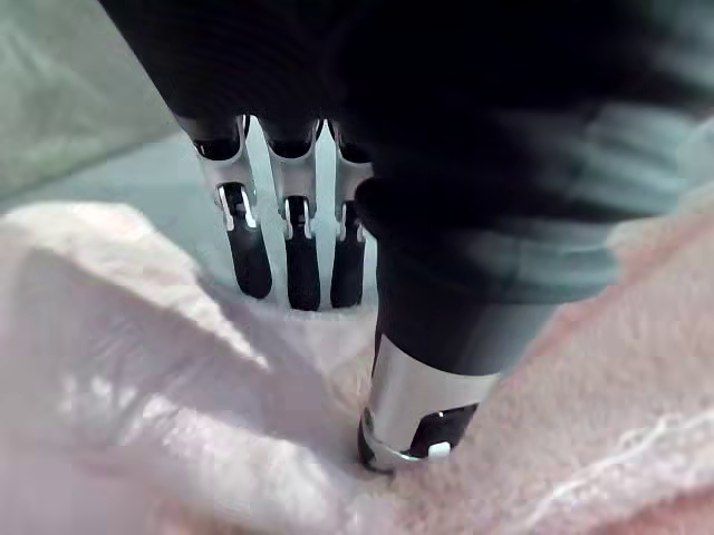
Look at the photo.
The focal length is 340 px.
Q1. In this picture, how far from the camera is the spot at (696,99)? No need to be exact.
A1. 44 mm

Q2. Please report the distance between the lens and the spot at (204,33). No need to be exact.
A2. 61 mm

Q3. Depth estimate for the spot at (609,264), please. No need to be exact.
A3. 60 mm

